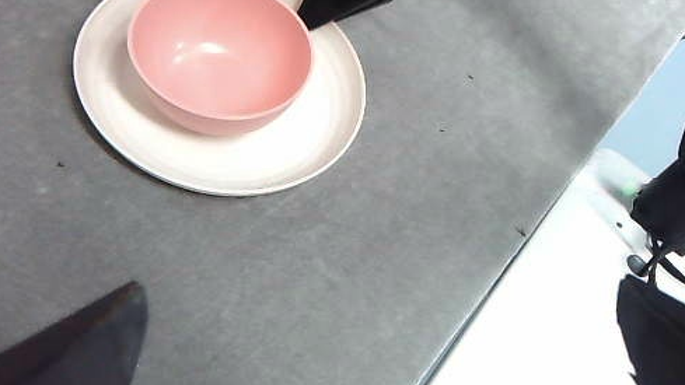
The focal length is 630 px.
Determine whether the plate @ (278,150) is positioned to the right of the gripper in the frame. No.
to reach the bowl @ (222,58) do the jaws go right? No.
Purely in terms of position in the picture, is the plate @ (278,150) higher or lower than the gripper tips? Higher.
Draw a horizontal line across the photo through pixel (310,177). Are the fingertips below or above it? Below.
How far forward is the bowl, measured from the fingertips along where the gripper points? 36.9 cm.
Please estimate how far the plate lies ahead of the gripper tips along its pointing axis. 32.0 cm.
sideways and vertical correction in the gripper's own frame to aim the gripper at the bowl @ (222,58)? 12.4 cm to the left and 3.7 cm down.
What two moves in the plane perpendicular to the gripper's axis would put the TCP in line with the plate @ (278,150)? 7.7 cm to the left and 9.3 cm down.
